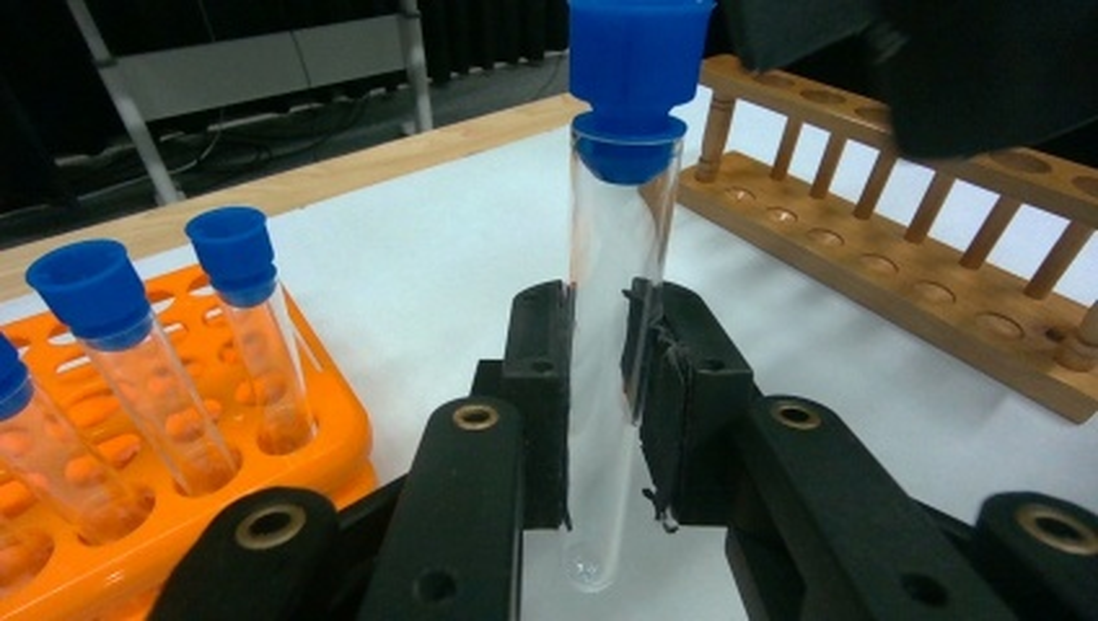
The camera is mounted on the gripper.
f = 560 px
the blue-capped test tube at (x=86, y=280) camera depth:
10.5 cm
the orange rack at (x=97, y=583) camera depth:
13.5 cm
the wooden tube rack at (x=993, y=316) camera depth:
26.6 cm
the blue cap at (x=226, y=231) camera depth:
12.2 cm
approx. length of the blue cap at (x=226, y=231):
2.3 cm
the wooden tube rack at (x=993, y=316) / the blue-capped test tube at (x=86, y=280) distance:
34.0 cm
